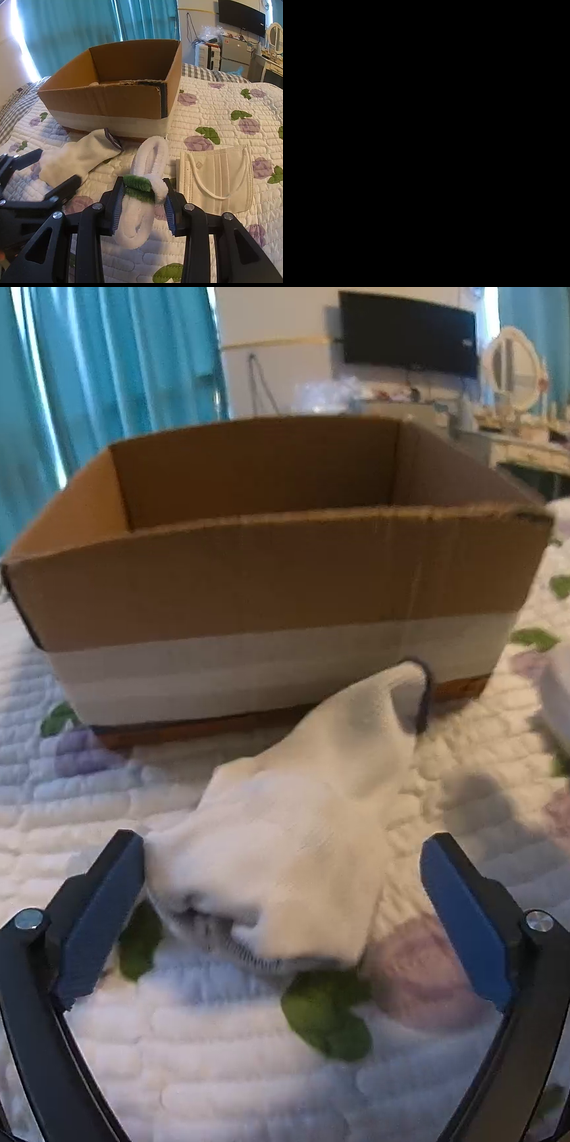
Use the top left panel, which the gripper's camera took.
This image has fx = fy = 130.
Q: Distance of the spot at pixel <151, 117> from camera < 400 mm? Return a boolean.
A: True
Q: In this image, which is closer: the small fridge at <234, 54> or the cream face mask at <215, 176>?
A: The cream face mask
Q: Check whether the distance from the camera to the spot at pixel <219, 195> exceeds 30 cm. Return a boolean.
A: False
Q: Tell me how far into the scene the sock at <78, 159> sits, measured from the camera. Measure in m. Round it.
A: ~0.16 m
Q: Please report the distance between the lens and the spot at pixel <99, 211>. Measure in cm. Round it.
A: ~7 cm
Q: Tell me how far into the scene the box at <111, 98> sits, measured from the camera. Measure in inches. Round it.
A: ~5 in
